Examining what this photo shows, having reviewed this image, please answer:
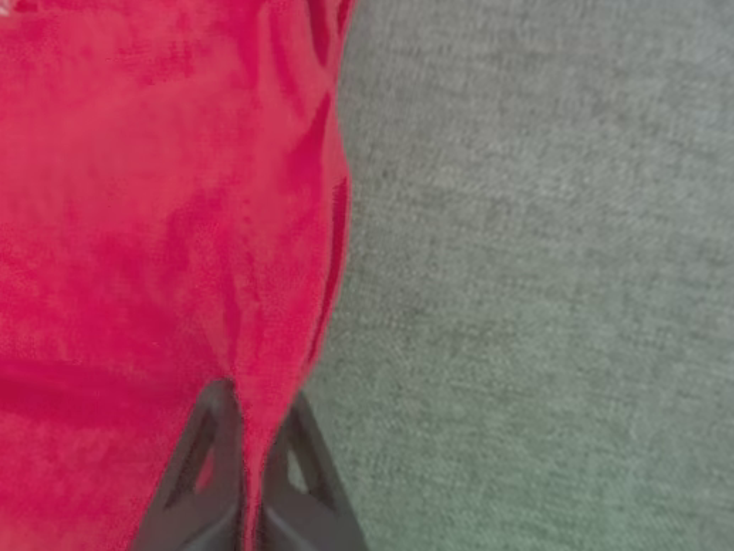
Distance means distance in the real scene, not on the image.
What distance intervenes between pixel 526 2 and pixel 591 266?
0.142 ft

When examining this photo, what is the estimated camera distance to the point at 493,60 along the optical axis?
118 millimetres

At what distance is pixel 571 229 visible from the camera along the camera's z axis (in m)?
0.117

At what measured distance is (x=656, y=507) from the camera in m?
0.117

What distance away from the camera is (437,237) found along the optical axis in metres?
0.116

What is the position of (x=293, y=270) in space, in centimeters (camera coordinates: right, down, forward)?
(-1.1, -0.1, 10.4)

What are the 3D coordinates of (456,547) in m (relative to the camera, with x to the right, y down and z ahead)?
(0.014, 0.043, 0.116)

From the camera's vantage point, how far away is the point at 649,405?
0.384 ft

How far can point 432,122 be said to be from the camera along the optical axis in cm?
11.7

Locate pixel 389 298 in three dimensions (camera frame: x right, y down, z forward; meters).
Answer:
(0.003, 0.004, 0.116)

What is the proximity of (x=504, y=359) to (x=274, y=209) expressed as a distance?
0.043 metres

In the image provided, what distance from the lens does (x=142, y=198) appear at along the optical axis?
10.5 centimetres

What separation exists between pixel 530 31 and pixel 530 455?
0.067 m

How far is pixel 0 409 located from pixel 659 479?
105mm

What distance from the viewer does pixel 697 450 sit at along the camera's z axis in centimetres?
11.7

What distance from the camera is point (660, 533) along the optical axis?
4.60 inches

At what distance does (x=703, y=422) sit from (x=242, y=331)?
72 mm
